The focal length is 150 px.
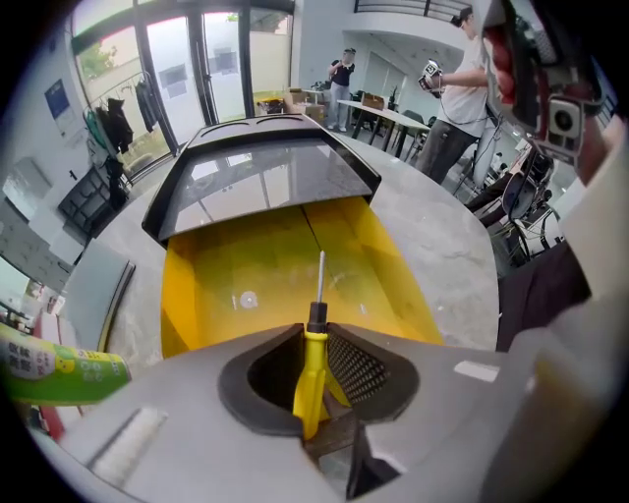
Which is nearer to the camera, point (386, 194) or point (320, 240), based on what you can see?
point (320, 240)

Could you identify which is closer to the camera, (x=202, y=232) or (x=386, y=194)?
(x=202, y=232)

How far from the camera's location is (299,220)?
0.18 meters

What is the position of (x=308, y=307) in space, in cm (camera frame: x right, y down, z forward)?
(-0.6, 5.5, 13.1)

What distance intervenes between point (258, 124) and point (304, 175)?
15.7 centimetres

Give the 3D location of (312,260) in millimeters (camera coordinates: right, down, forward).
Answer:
(-3, 12, 155)

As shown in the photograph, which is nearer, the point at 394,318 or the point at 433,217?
the point at 394,318

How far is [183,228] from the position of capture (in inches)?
3.84

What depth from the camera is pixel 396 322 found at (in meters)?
0.13

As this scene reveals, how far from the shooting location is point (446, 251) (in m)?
0.19

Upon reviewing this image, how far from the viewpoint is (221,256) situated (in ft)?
0.47

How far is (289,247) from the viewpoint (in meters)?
0.16

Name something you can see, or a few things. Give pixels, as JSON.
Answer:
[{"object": "screwdriver", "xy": [313, 378]}]

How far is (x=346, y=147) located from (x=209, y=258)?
19.7 cm

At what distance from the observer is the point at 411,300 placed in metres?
0.12

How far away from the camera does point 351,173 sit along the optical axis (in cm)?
14.6

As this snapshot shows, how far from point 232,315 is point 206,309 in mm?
28

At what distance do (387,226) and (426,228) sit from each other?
3.02 inches
